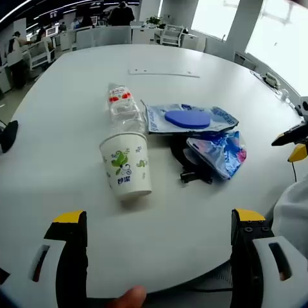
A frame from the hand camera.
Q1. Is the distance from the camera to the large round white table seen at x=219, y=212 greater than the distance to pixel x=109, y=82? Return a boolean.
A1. false

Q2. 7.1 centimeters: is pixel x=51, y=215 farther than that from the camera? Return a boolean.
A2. true

